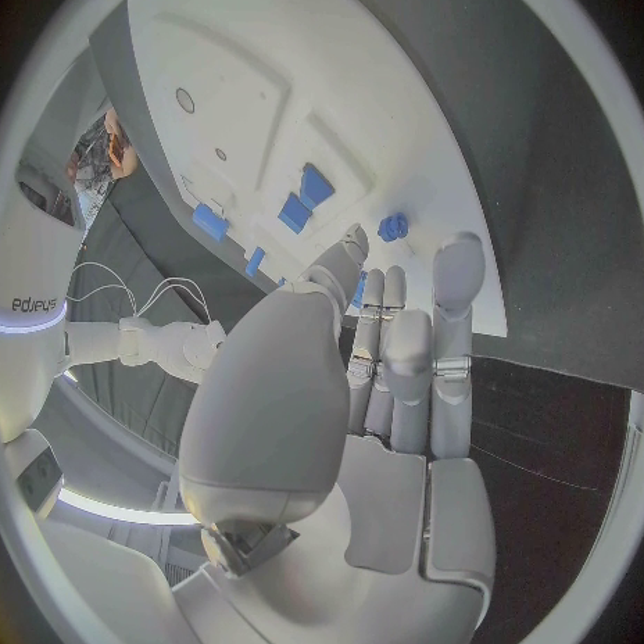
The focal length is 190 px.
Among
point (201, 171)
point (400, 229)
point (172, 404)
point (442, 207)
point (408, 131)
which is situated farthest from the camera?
point (172, 404)

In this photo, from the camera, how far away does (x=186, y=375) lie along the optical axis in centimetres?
36.5

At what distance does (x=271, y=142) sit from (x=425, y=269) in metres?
0.143

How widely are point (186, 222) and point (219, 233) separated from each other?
17.05 inches

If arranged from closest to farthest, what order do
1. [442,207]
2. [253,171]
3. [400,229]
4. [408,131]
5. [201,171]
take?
[408,131]
[442,207]
[400,229]
[253,171]
[201,171]

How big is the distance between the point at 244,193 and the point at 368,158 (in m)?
0.154

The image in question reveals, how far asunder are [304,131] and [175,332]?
0.468m

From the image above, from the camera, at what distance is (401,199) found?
102mm

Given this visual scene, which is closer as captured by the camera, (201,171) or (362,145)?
(362,145)

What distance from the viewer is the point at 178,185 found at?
26.4 centimetres

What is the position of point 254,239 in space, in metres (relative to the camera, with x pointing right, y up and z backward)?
(-0.110, 0.108, -0.285)

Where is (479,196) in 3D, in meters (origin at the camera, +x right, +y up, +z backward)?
(0.085, 0.055, -0.071)

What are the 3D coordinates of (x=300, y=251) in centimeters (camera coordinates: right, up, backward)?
(-2.9, 7.5, -24.3)

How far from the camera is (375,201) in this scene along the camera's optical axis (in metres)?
0.115

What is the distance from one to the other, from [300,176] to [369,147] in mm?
54

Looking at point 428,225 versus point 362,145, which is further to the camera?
point 428,225

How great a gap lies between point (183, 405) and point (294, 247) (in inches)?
56.63

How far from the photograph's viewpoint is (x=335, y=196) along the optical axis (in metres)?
0.118

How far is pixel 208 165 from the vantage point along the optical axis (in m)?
0.163

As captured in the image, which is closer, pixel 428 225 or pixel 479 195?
pixel 479 195

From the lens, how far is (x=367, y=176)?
3.91 inches

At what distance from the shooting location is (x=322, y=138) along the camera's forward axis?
8.6 cm

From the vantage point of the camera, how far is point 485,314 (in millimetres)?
135
